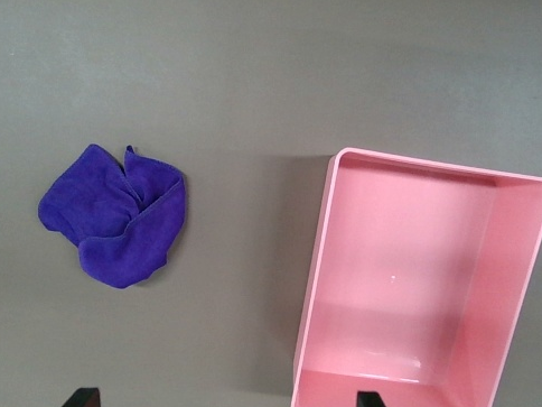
A straight line from the purple cloth seen at (x=122, y=216) to the pink bin seen at (x=427, y=248) would be 400mm long.
The breadth of the purple cloth seen at (x=122, y=216) is about 166mm.
